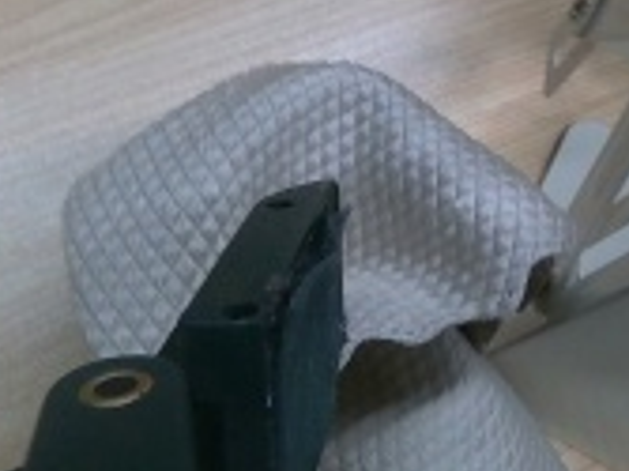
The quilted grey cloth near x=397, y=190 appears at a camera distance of 13.4 cm.
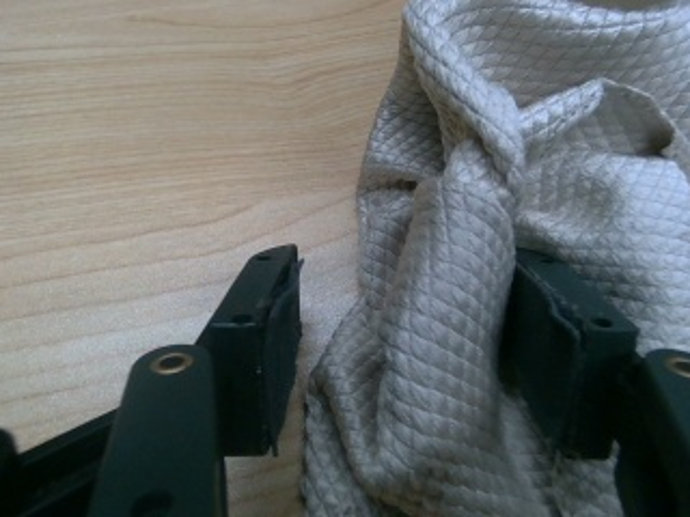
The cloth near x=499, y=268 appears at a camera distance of 8.2 cm.
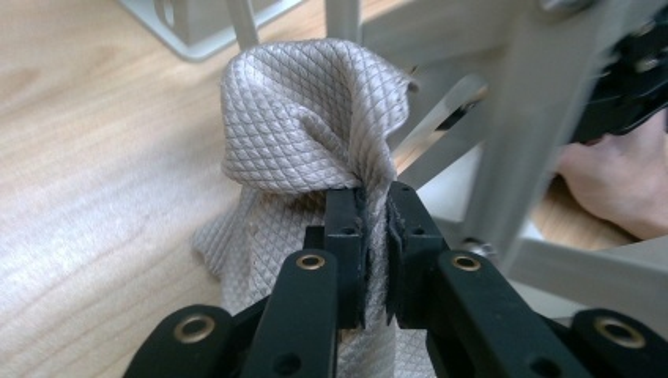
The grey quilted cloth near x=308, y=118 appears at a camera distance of 10.1 cm.
